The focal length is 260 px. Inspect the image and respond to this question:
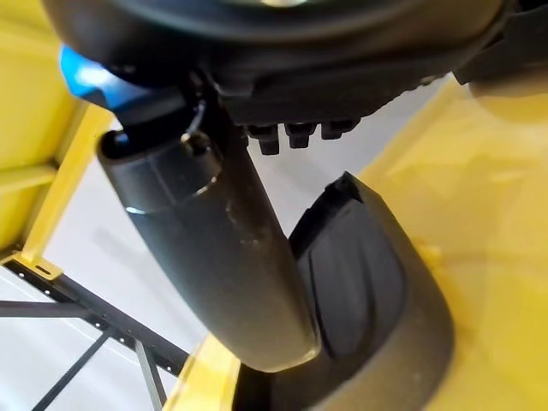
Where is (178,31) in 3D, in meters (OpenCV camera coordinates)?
(-0.016, -0.030, 0.043)

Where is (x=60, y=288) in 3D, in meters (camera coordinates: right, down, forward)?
(-0.464, 0.168, 0.562)

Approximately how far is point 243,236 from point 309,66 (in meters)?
0.037

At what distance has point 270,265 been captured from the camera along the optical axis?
6.1cm

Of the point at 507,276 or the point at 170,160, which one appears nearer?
the point at 170,160

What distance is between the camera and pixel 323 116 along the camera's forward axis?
72 mm

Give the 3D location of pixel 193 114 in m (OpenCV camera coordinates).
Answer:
(-0.016, -0.019, 0.051)

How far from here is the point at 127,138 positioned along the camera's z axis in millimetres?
54

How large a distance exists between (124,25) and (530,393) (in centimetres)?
15.6

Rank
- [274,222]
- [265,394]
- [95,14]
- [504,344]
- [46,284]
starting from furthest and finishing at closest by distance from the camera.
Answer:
[46,284] → [265,394] → [504,344] → [274,222] → [95,14]

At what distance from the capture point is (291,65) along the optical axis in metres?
0.051

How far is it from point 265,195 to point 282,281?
0.072 feet

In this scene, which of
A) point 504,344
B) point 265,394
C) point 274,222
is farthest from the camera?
point 265,394

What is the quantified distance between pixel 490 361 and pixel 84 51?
0.532ft

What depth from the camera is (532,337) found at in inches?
3.81

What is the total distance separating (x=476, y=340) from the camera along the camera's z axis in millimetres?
112

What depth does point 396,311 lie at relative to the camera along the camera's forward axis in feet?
0.401

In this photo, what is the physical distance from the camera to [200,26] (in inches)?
1.72

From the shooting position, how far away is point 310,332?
0.075 meters

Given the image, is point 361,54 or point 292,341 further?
point 292,341

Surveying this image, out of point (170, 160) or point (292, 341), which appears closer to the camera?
point (170, 160)

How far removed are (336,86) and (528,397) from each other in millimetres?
124

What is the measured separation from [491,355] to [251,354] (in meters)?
0.104
